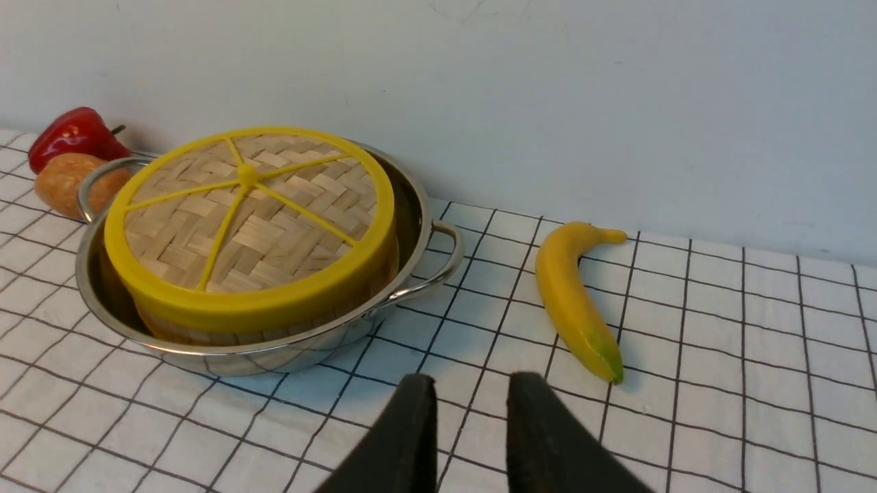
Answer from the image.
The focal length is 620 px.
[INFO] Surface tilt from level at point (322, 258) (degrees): 18°
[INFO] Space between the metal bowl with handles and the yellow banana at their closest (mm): 68 mm
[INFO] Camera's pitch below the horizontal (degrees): 42°
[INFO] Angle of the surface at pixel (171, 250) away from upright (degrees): 73°
